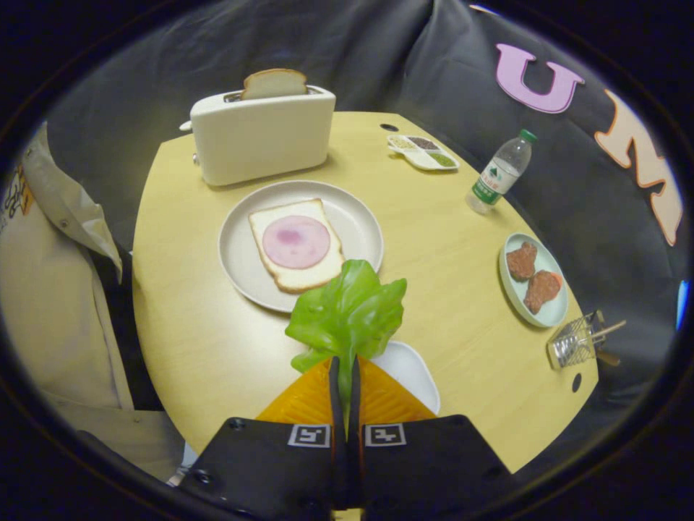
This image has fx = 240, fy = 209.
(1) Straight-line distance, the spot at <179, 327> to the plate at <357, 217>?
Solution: 0.289 m
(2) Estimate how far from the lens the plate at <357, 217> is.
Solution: 0.331 m
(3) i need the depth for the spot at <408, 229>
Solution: 0.368 m
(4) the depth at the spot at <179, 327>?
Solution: 0.220 m
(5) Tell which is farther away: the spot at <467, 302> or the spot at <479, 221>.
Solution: The spot at <479, 221>
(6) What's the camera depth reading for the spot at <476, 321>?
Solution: 0.293 m
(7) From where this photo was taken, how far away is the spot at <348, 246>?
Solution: 0.311 m
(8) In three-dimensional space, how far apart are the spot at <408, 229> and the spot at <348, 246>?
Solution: 0.118 m
